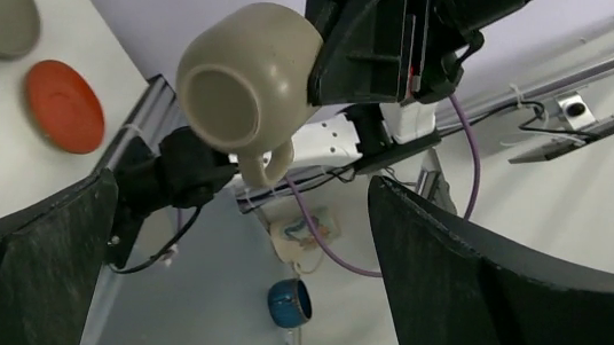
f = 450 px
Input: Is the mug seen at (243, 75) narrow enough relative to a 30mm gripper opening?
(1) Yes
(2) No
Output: 2
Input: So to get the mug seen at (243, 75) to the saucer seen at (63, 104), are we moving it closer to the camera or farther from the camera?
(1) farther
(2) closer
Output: 1
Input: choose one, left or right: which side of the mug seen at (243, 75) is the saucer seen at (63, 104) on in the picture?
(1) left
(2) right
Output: 1
